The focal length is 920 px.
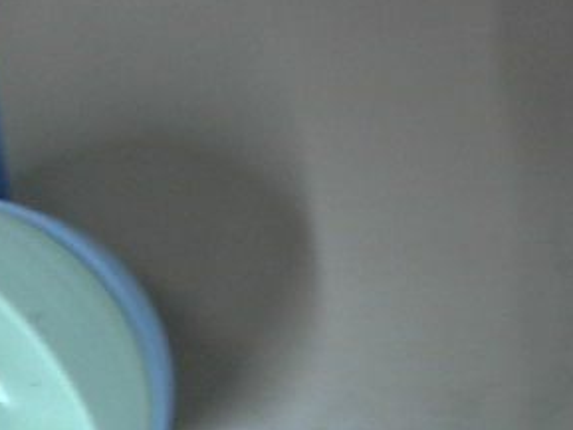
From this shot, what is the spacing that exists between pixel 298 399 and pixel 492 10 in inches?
6.08

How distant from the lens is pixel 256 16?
0.33 metres

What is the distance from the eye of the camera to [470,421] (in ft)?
1.07

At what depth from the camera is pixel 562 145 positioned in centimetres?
31.1

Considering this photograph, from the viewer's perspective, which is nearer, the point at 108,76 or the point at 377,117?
the point at 377,117

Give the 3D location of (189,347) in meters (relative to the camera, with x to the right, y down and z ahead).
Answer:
(-0.037, 0.050, 0.350)

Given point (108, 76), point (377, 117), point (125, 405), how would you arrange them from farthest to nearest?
point (108, 76)
point (377, 117)
point (125, 405)

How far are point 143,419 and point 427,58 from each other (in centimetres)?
15.3

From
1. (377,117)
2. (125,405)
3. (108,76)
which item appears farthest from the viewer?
(108,76)

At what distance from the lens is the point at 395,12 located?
0.32m

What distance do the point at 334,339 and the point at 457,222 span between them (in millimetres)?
62

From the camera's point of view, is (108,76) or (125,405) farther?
(108,76)

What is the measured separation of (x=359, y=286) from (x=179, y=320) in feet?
0.23

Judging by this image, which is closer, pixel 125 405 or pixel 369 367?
pixel 125 405

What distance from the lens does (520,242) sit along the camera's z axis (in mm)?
317

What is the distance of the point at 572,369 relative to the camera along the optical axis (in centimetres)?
31.6

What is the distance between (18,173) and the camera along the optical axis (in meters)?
0.36

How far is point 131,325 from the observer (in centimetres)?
29.8

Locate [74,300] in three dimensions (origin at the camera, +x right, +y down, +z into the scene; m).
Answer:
(-0.063, 0.026, 0.282)

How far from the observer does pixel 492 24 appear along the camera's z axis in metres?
0.31

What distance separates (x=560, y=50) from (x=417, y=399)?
0.432ft

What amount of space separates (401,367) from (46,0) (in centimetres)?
18.5

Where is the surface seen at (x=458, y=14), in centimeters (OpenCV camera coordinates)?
(5.9, -6.7, 31.6)
